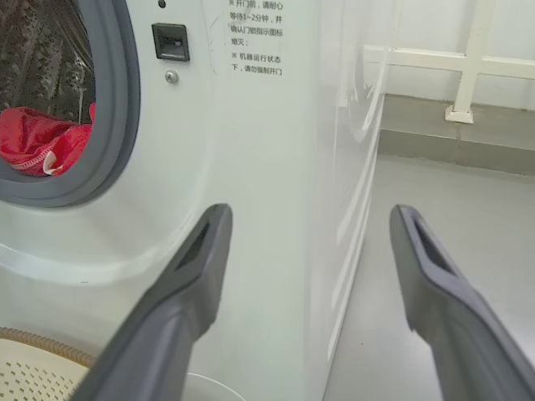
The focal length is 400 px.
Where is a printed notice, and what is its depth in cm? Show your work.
Pixel: (256, 32)
Endpoints: (226, 28), (285, 28)
Size in the image = 285 - 226 = 59 px
True size ≈ 3.3 cm
Distance from the camera = focal length · true size / size in the image = 400 · 3.3 / 59 = 22.4 cm
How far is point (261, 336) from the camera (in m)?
0.351
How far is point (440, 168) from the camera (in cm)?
107.2
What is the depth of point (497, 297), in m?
0.698
